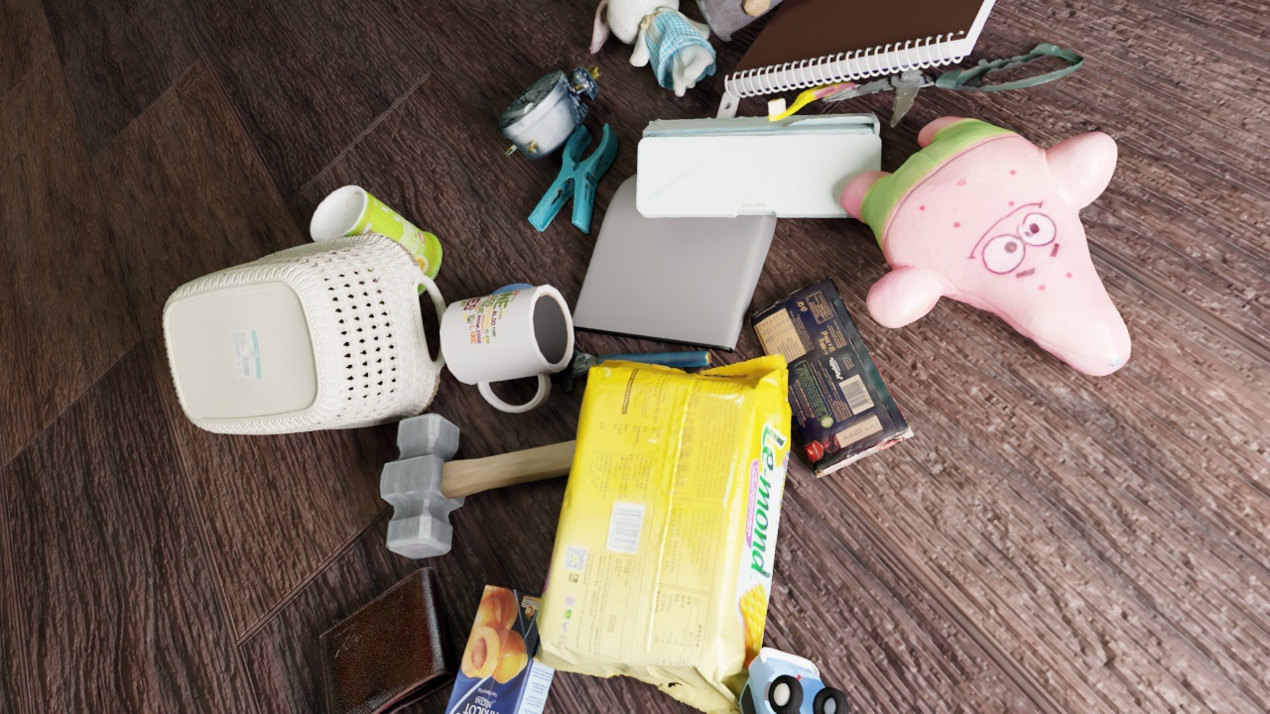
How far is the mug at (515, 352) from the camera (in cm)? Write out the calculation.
Edges: (441, 349), (574, 349)
Real size across the line of sight ≈ 11.5 cm
Apparent size = 574 − 441 = 133 px
Focal length ≈ 910 px
Distance from the camera = focal length × real size ÷ apparent size = 910 × 11.5 ÷ 133 = 78.7 cm
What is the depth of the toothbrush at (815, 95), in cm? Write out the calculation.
Edges: (768, 113), (855, 84)
Real size across the line of sight ≈ 7.8 cm
Apparent size = √((855 − 768)² + (113 − 84)²) = 92 px
Distance from the camera = focal length × real size ÷ apparent size = 910 × 7.8 ÷ 92 = 77.2 cm
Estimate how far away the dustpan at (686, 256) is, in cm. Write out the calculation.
Edges: (594, 248), (753, 294)
Real size across the line of sight ≈ 14.9 cm
Apparent size = √((753 − 594)² + (294 − 248)²) = 166 px
Distance from the camera = focal length × real size ÷ apparent size = 910 × 14.9 ÷ 166 = 81.7 cm
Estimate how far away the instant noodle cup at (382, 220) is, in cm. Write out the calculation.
Edges: (313, 213), (443, 254)
Real size across the line of sight ≈ 14.0 cm
Apparent size = √((443 − 313)² + (254 − 213)²) = 136 px
Distance from the camera = focal length × real size ÷ apparent size = 910 × 14.0 ÷ 136 = 93.7 cm
